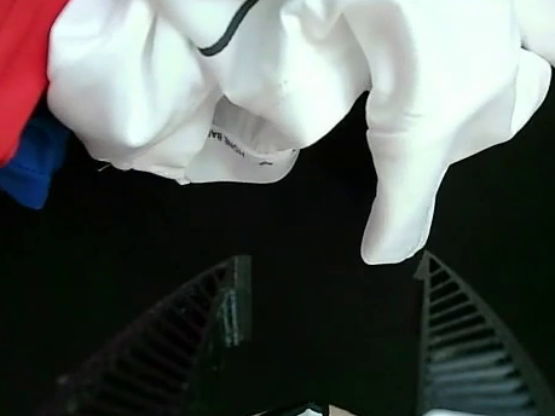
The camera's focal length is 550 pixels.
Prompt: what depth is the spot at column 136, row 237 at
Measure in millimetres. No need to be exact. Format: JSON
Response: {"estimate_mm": 257}

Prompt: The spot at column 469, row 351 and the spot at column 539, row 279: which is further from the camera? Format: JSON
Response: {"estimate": "spot at column 539, row 279"}

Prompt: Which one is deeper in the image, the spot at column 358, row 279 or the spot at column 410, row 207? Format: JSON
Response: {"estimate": "spot at column 358, row 279"}

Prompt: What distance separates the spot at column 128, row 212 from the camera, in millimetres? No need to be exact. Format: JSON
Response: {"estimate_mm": 252}

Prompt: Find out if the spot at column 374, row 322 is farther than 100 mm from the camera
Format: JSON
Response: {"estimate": true}

